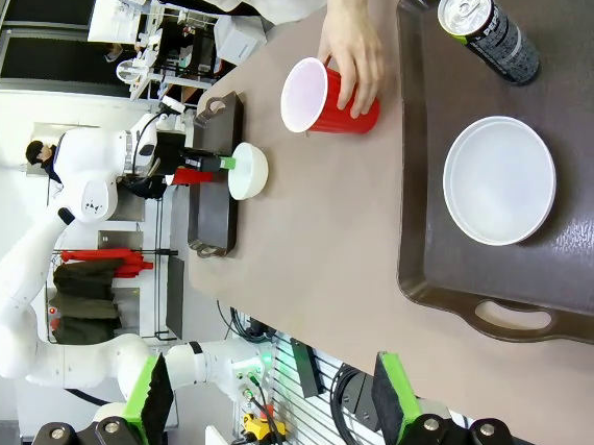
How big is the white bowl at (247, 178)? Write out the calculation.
True size ~ 10.3 cm
Opposite edges: (248, 144), (248, 197)
Size in pixels = 197 - 144 = 53 px
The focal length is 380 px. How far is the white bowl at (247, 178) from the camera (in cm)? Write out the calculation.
Distance from the camera = focal length * true size / size in pixels = 380 * 10.3 / 53 = 73.8 cm
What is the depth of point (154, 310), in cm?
423.0
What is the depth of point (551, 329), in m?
0.26
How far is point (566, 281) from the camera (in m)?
0.26
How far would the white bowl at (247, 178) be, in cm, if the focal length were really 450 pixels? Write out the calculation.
Distance from the camera = focal length * true size / size in pixels = 450 * 10.3 / 53 = 87.5 cm
